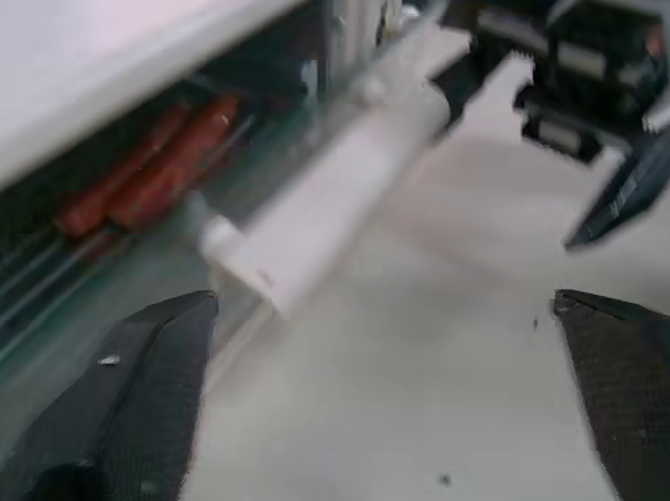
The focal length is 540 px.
Operator: Find the distance between the surface at (38, 125) and the surface at (72, 414). A rough figure will do. Say it as you would aloud.
Robot: ten centimetres
Operator: Could you estimate how far the surface at (644, 479) is from the camera? A rough figure will do. Say it as you would aloud.
Robot: seven centimetres
Operator: depth of the surface at (354, 14)
A rough figure will do. Say it as you would aloud.
Robot: twenty-eight centimetres
Operator: Is the distance from the camera to the surface at (290, 132) smaller than the distance from the camera to the surface at (118, 359)?
Robot: no
Operator: How far back from the lens is the surface at (72, 414)? A rough figure will do. Say it as you would aloud.
Robot: six centimetres
Operator: What's the as-the-crow-flies distance from the surface at (118, 359) to the surface at (354, 14)? A rough figure will do. Say it as you would aloud.
Robot: twenty-five centimetres
Operator: Figure out whether the surface at (23, 291) or the surface at (38, 125) is nearer the camera.
Robot: the surface at (38, 125)
